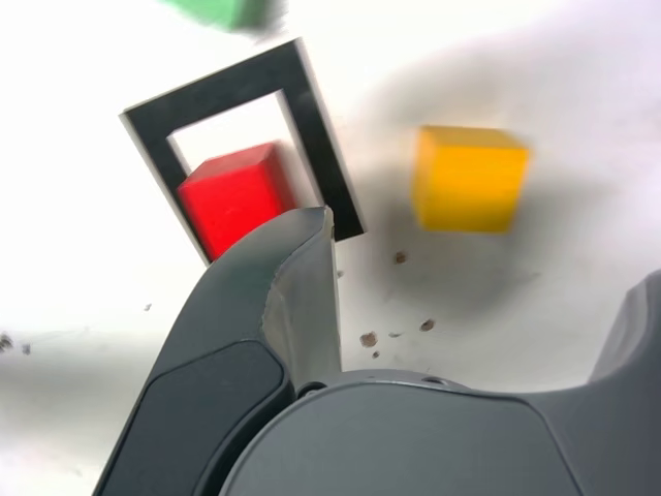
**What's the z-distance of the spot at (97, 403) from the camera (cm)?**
30.6cm

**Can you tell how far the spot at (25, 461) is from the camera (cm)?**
34.2cm

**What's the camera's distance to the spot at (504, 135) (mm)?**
192mm

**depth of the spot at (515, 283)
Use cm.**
24.8cm

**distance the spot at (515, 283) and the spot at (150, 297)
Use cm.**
23.0cm

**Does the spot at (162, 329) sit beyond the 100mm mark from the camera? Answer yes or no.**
Yes

